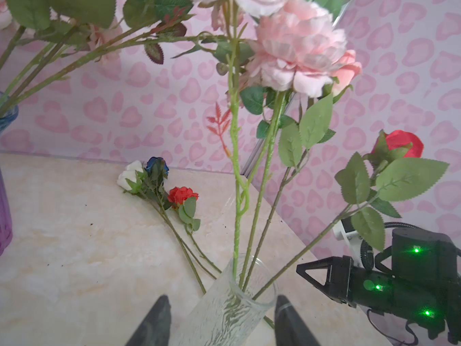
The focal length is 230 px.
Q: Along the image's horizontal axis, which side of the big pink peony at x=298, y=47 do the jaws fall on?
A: left
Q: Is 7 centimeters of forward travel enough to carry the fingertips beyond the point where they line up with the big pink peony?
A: No
